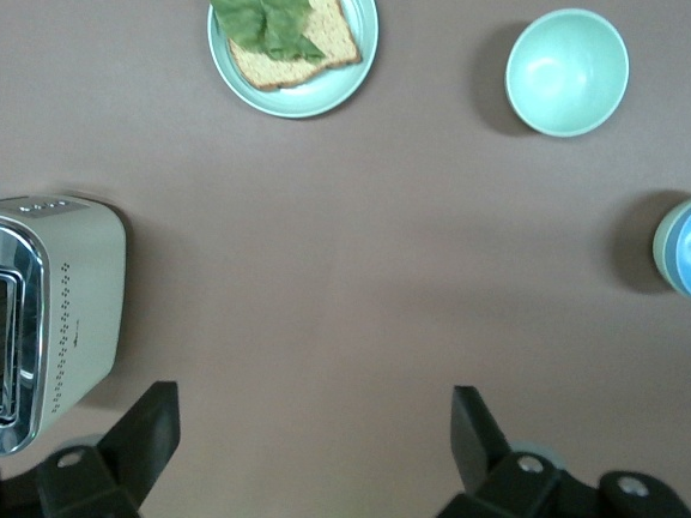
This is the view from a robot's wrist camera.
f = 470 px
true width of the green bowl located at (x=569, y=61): 0.131 meters
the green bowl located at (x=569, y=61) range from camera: 0.551 meters
